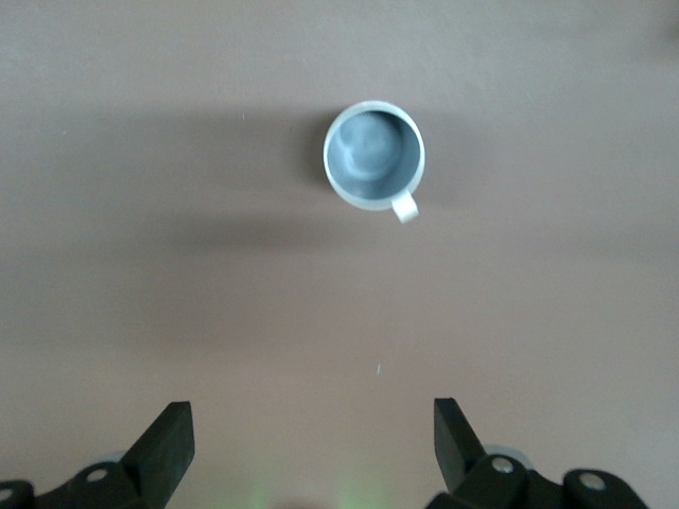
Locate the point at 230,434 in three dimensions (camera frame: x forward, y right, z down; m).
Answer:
(0.560, -0.153, 0.245)

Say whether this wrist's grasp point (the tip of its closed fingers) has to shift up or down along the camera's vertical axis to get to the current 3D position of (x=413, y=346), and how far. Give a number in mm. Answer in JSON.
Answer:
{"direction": "down", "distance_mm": 51}

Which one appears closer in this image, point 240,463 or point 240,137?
point 240,137

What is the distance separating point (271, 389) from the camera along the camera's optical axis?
1.743 ft

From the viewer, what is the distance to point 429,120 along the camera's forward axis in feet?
1.33

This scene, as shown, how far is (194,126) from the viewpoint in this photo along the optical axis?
0.41 meters

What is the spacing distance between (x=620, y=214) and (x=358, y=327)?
12.45 inches

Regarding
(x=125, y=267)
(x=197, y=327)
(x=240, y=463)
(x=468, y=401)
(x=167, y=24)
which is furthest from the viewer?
(x=240, y=463)

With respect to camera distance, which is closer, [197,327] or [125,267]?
[125,267]

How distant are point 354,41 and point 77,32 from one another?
0.26 m

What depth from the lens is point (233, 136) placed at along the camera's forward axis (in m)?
0.41

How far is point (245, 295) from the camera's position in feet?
1.57

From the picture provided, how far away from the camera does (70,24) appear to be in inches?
14.65

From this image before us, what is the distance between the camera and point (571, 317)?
0.49 m

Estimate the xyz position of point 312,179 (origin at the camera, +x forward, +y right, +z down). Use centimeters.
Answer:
(42.7, -3.1, -8.0)

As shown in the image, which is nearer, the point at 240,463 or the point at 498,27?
the point at 498,27

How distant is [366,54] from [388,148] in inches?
3.51

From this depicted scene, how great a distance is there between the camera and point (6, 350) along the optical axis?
507mm

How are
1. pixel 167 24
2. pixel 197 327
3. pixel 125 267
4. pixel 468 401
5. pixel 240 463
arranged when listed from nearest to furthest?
pixel 167 24
pixel 125 267
pixel 197 327
pixel 468 401
pixel 240 463

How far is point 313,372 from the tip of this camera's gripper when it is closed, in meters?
0.37

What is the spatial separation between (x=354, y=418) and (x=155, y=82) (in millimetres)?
461

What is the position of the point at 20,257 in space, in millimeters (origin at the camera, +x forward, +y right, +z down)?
(459, -363, 1)

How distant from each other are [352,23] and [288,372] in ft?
1.30

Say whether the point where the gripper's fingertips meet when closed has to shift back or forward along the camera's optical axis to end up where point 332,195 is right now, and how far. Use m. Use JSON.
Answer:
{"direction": "forward", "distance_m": 0.270}

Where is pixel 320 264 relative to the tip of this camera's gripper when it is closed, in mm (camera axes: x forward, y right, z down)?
(300, -13, -50)

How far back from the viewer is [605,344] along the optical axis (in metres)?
0.51

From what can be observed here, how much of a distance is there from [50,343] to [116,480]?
508 mm
